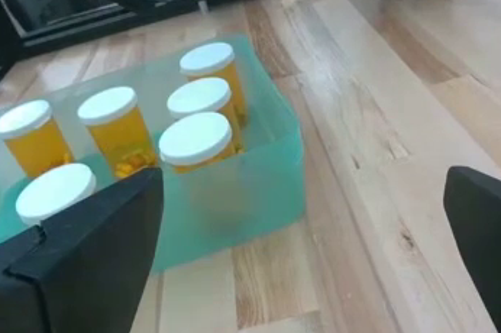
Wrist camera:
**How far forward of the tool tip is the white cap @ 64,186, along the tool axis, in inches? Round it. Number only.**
5

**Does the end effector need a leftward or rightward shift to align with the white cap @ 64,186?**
left

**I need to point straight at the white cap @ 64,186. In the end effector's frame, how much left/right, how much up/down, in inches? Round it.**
5 left and 3 down

